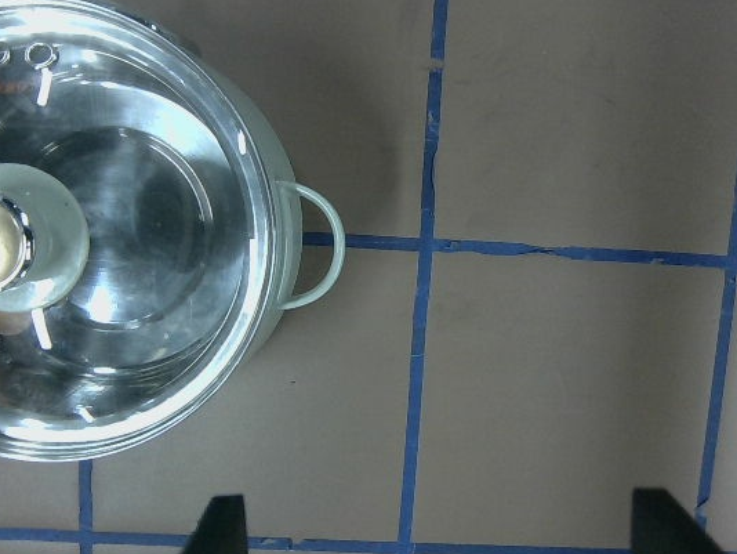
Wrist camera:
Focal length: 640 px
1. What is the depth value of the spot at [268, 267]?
Approximately 34.3 centimeters.
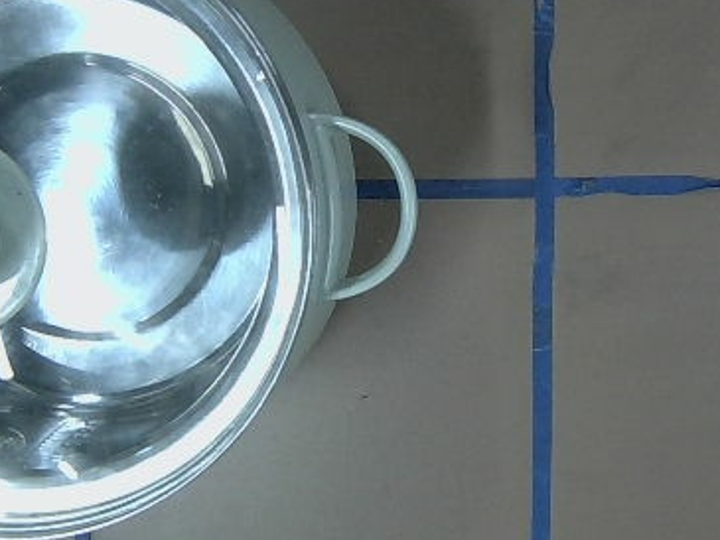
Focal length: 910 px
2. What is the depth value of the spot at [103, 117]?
Approximately 41.5 centimeters.
